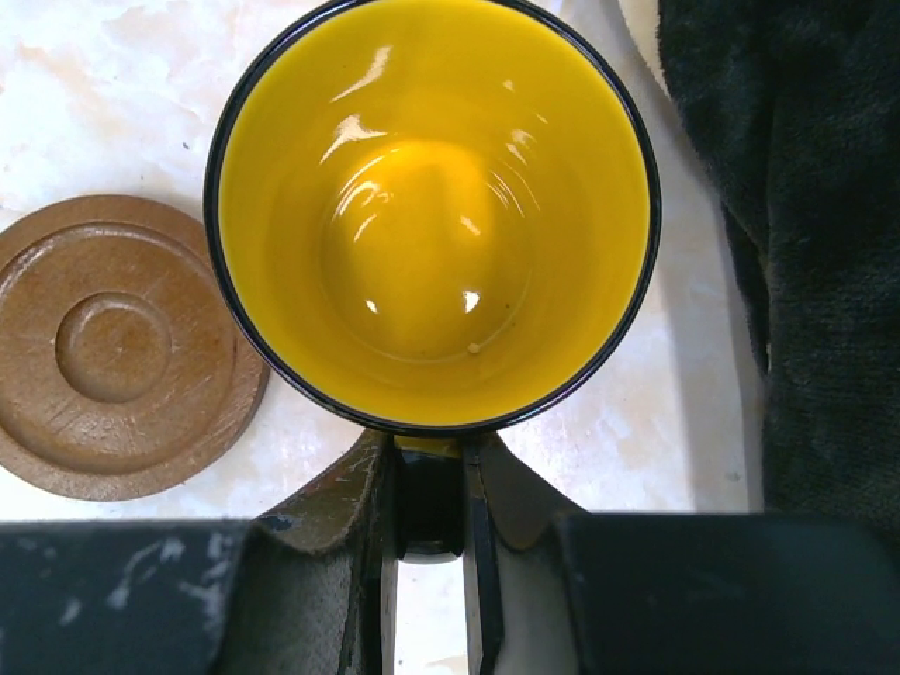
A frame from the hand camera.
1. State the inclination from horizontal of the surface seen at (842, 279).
85 degrees
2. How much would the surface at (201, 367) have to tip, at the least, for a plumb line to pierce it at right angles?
4 degrees
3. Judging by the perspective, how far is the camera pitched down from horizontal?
84 degrees
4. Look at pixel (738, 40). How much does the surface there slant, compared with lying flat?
81 degrees
